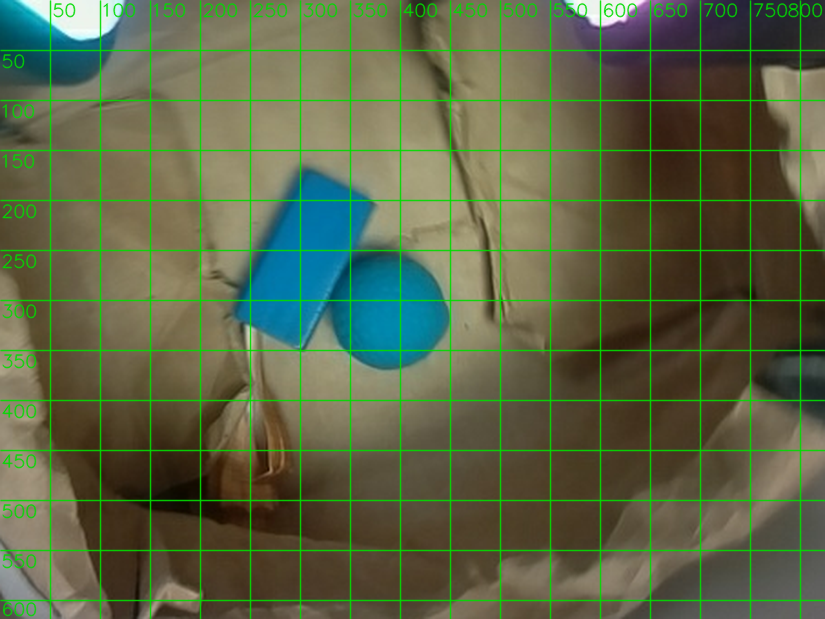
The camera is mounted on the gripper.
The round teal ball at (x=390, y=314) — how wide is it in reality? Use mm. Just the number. 42
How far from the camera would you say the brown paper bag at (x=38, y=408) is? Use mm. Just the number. 138
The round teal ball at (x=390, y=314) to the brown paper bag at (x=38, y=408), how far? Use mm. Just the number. 115
